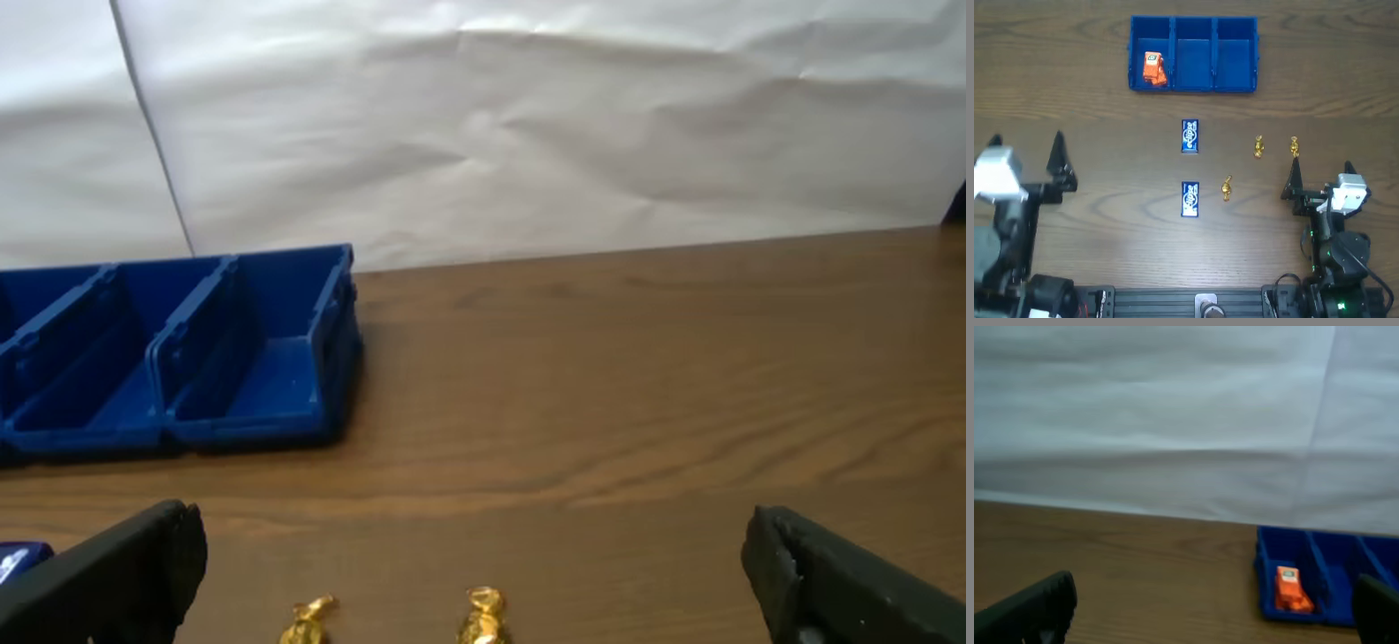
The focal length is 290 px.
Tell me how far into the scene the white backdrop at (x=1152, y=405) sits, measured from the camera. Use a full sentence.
The white backdrop at (x=1152, y=405) appears at a camera distance of 58.4 centimeters.
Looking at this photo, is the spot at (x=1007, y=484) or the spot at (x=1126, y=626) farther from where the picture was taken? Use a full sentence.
Of the spot at (x=1007, y=484) and the spot at (x=1126, y=626), the one farther from the camera is the spot at (x=1007, y=484).
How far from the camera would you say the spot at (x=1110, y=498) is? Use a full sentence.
The depth of the spot at (x=1110, y=498) is 69.0 centimeters.
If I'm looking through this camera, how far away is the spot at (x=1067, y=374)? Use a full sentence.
The spot at (x=1067, y=374) has a depth from the camera of 57.9 centimeters.
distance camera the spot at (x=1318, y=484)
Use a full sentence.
The spot at (x=1318, y=484) appears at a camera distance of 61.6 centimeters.
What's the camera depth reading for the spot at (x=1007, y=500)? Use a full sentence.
By my estimate, the spot at (x=1007, y=500) is 72.7 centimeters from the camera.
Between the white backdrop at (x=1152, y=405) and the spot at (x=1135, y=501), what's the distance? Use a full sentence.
A string stretched from the white backdrop at (x=1152, y=405) to the spot at (x=1135, y=501) would measure 22.8 centimeters.
